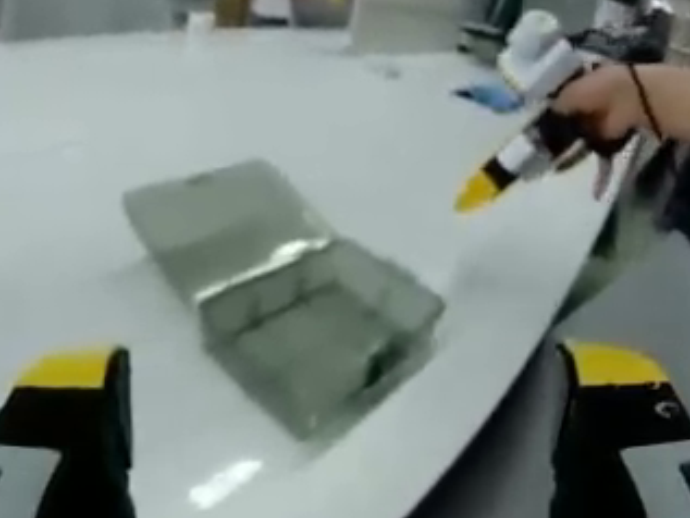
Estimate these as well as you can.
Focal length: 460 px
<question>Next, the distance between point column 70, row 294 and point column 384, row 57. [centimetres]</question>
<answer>125 centimetres</answer>
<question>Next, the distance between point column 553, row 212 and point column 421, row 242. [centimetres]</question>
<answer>28 centimetres</answer>
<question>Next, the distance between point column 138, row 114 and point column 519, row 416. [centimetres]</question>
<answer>66 centimetres</answer>
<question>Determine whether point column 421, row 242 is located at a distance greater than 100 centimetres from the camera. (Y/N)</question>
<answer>N</answer>
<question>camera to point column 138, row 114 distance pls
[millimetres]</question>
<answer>650 millimetres</answer>
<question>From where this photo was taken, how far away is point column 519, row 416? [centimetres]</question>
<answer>36 centimetres</answer>
